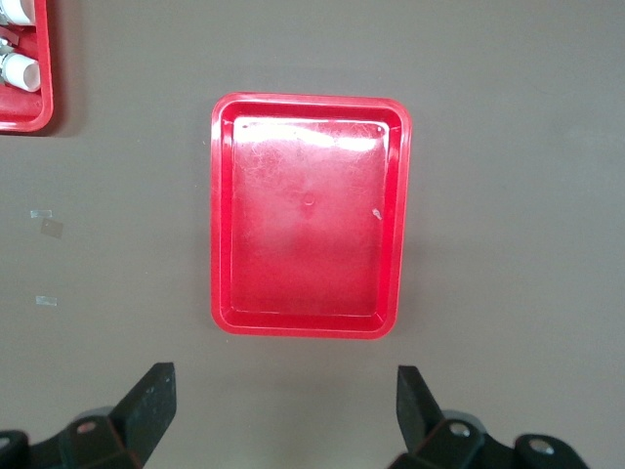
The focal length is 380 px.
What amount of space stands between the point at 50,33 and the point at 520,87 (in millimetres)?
643

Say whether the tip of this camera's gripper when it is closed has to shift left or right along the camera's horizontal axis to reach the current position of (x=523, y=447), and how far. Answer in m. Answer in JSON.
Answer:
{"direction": "right", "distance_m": 0.065}

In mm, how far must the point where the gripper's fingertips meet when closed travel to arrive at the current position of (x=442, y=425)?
73

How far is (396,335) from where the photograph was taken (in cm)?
57.2

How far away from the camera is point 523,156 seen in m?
0.530

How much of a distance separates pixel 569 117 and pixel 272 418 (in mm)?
624

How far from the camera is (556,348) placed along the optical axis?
0.575 meters

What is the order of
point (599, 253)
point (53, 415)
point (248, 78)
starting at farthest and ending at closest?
point (53, 415) → point (599, 253) → point (248, 78)

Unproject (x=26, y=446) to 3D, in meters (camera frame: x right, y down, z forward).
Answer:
(-0.081, 0.059, 0.106)

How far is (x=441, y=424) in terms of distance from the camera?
0.109 metres

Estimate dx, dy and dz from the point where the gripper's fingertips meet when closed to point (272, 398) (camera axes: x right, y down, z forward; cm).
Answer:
(-5.5, 19.4, 42.6)

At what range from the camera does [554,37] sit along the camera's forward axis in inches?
19.91

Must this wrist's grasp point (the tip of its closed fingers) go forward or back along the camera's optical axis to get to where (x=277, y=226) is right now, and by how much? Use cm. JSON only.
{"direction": "forward", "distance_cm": 38.2}

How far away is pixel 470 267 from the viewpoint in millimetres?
556

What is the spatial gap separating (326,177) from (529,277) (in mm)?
337

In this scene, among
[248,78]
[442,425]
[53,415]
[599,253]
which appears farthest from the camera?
[53,415]

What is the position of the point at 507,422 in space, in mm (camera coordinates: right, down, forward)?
(306, 297, 595)

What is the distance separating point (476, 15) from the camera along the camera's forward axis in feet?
1.645

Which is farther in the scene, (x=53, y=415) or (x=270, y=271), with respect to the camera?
(x=53, y=415)

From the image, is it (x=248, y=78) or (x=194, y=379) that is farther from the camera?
(x=194, y=379)

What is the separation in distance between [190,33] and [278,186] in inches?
9.26

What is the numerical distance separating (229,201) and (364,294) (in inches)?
9.42

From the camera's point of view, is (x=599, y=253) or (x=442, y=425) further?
(x=599, y=253)

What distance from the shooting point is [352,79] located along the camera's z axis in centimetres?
51.5

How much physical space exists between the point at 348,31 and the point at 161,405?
20.03 inches

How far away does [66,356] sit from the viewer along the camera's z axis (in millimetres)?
578

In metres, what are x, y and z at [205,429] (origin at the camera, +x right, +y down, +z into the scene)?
(-0.175, 0.308, 0.598)
